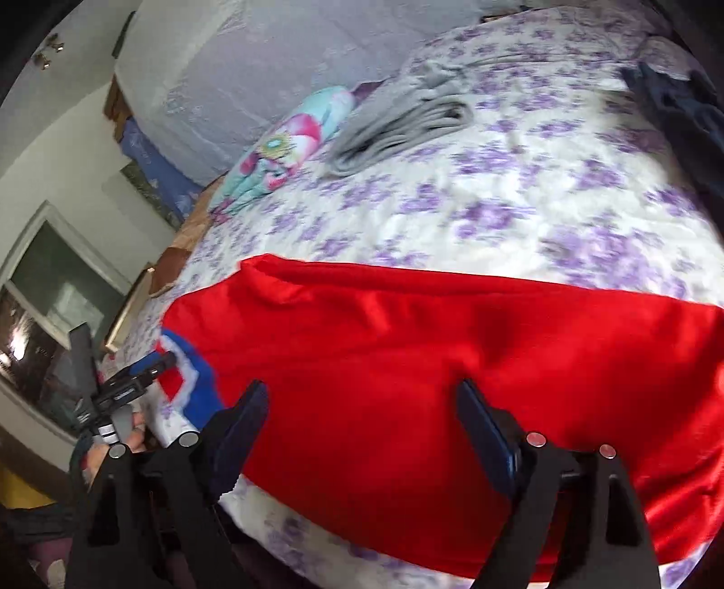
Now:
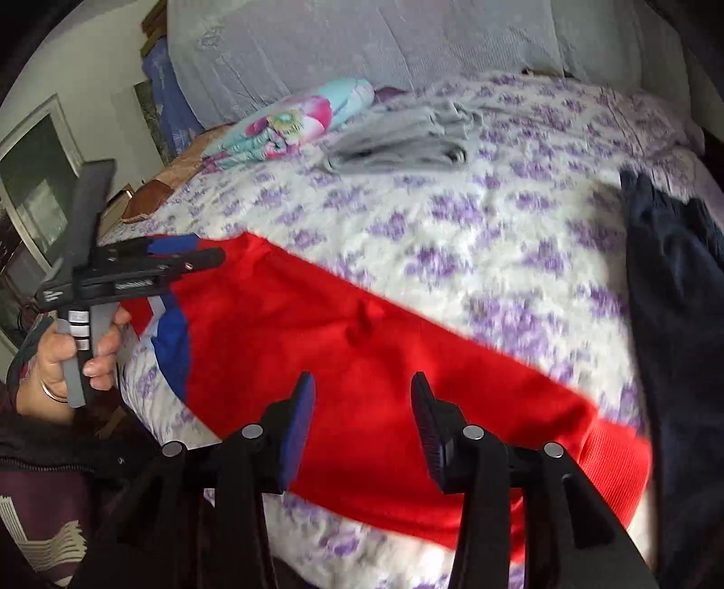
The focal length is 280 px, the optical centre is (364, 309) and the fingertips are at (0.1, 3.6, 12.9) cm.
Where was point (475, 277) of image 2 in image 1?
[538, 216]
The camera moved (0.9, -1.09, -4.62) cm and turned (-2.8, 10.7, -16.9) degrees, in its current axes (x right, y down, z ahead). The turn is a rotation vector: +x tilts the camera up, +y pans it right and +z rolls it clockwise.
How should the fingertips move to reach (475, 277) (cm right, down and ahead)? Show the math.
Same point in image 1: (538, 216)
Lens distortion: too large to triangulate
Estimated depth ≈ 21.6 cm
Right of the camera ≈ 9.1 cm
Down from the camera ≈ -2.6 cm
Offset = (right, down, depth) − fingertips = (9.1, -2.6, 21.6) − (0.1, 3.6, 12.9) = (9.0, -6.2, 8.7) cm
If I closed now, would that point be between the fingertips? no
